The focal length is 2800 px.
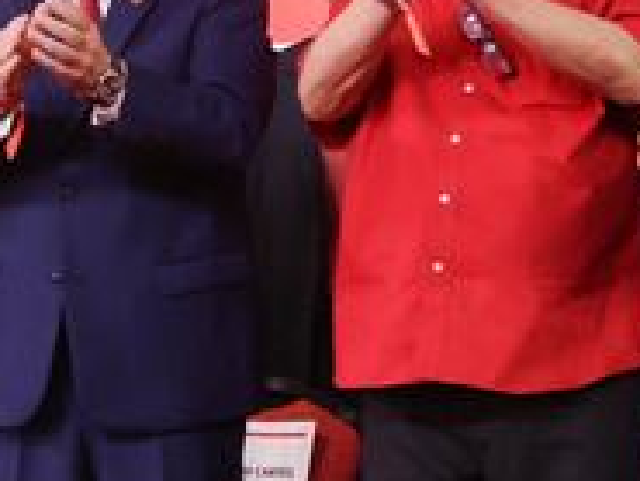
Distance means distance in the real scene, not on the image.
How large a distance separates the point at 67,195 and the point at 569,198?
684 mm

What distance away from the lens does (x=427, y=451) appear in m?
3.37

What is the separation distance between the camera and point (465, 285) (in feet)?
10.9

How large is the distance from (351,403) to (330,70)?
2.71ft

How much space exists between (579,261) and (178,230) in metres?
0.57

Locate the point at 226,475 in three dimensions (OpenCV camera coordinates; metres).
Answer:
(-0.12, 0.30, 3.61)

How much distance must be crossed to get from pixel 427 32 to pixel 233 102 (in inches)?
11.5

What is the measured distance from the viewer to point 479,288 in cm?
331

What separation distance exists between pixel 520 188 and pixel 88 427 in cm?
65

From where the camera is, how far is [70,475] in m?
3.59

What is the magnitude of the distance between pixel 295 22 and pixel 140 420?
2.28m

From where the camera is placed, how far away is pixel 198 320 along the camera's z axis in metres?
3.59

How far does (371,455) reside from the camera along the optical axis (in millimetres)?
3429

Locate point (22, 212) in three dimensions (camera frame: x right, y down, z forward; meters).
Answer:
(-0.39, -0.04, 3.66)

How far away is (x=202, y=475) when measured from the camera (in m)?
3.57

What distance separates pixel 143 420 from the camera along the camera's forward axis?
353cm

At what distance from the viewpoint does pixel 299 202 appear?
4.27 meters

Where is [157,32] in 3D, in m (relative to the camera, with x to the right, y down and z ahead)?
(-0.22, -0.28, 3.71)
